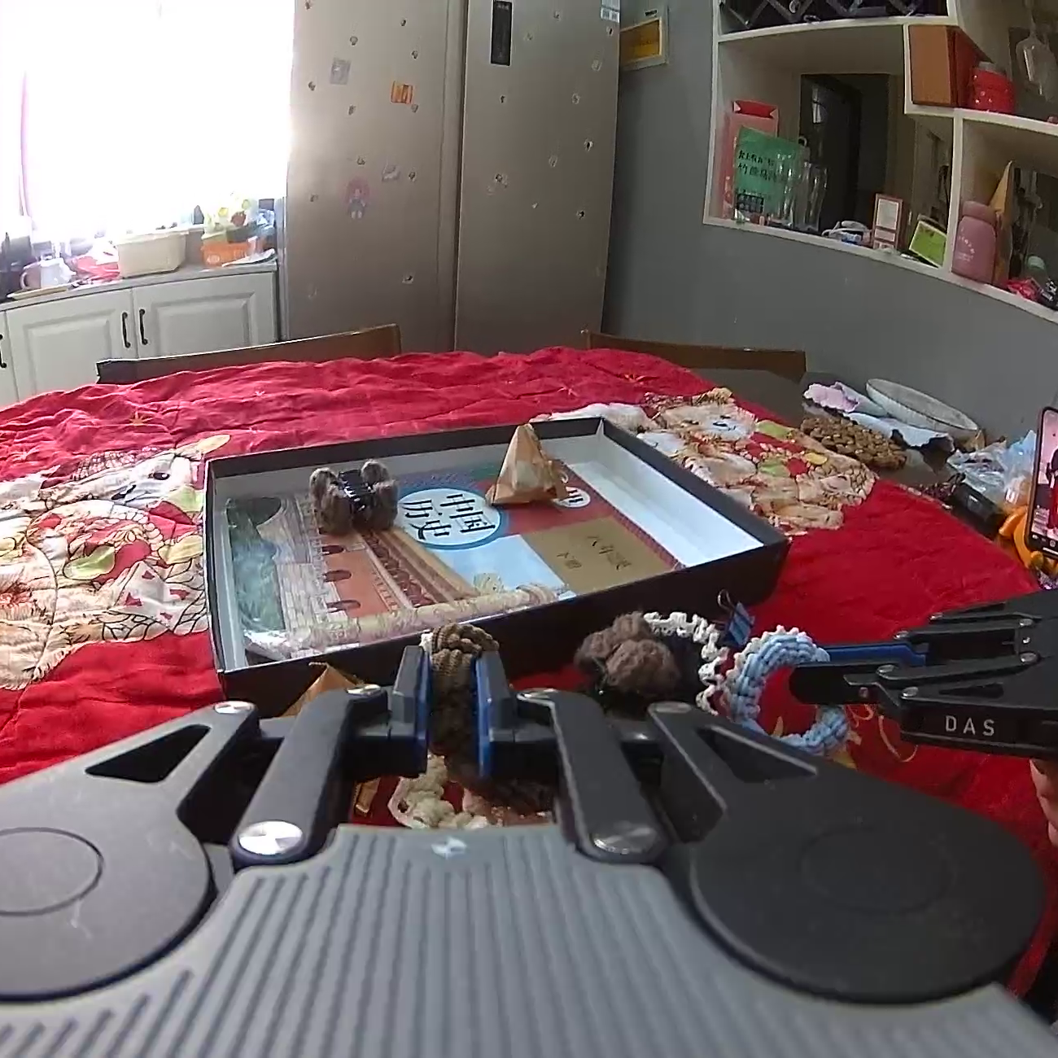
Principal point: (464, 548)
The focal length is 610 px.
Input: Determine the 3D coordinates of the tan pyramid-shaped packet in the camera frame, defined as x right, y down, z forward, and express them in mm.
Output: (52, -34, 415)
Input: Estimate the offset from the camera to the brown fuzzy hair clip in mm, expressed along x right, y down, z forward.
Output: (-61, -13, 372)
